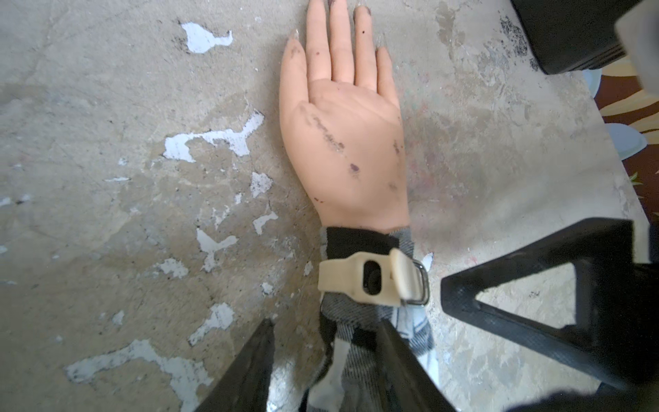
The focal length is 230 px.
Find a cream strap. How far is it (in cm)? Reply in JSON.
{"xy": [406, 289], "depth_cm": 10.0}
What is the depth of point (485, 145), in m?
0.242
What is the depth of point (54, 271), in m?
0.106
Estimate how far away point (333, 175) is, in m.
0.121
